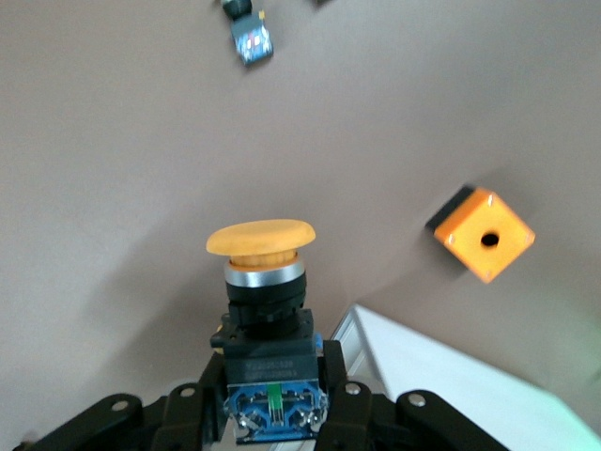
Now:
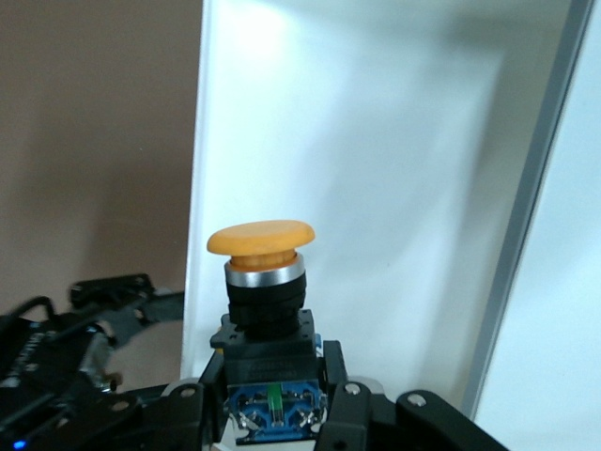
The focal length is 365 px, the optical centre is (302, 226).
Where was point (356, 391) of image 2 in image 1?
on the gripper
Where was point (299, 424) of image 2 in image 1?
moved
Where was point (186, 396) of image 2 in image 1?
on the gripper
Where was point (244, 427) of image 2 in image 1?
moved
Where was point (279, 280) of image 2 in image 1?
moved
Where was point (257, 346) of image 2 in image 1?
moved
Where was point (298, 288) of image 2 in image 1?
on the gripper
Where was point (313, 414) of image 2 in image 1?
moved
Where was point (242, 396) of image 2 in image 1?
moved
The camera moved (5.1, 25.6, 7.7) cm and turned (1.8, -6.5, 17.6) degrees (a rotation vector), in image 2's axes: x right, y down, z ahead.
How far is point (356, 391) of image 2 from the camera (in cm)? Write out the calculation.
Match in image 1: it moves with the camera, so can't triangulate
Depth by eye ≈ 11.4 cm
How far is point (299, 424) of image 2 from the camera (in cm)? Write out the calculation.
Match in image 1: it moved, so can't triangulate
Depth by eye ≈ 13.0 cm
